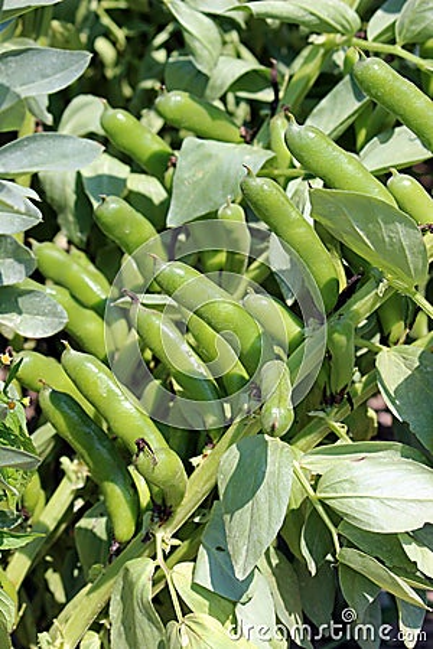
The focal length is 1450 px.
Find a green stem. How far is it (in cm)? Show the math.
Position in the image: (139, 548)
Endpoints: (55, 641), (254, 418)
Span in pixels = √((254 − 55)² + (641 − 418)²) = 299 px
Real span ≈ 15.6 cm
Depth = focal length × real span ÷ span in pixels = 1450 × 15.6 ÷ 299 = 75.7 cm
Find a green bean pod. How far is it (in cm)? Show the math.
Position in the image: (127, 424)
Endpoints: (68, 348), (182, 496)
Span in pixels = √((182 − 68)² + (496 − 348)²) = 187 px
Real span ≈ 9.5 cm
Depth = focal length × real span ÷ span in pixels = 1450 × 9.5 ÷ 187 = 73.7 cm
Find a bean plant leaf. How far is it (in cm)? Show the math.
Position in the image: (254, 496)
Endpoints: (243, 577), (261, 436)
Span in pixels = √((261 − 243)² + (577 − 436)²) = 142 px
Real span ≈ 6.7 cm
Depth = focal length × real span ÷ span in pixels = 1450 × 6.7 ÷ 142 = 68.4 cm
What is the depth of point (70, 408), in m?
0.763
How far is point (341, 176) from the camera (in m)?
0.714
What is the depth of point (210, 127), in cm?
85.0
